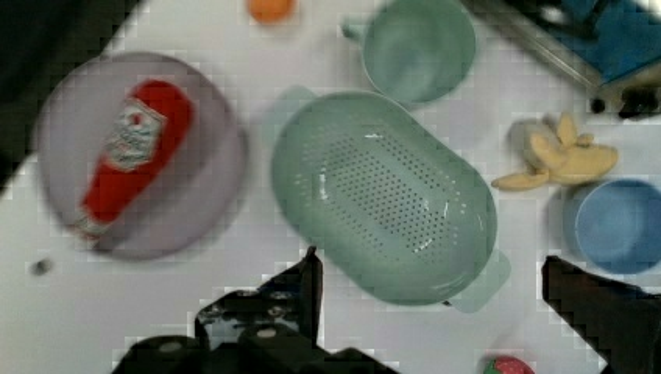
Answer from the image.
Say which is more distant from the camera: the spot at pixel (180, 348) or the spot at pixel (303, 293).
the spot at pixel (303, 293)
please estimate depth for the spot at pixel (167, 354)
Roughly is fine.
9 centimetres
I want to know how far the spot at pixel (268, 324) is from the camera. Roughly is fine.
10 centimetres
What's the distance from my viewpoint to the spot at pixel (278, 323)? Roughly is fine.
11 centimetres
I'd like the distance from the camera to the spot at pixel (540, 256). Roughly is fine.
59 centimetres
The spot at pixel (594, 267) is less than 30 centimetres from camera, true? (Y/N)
N
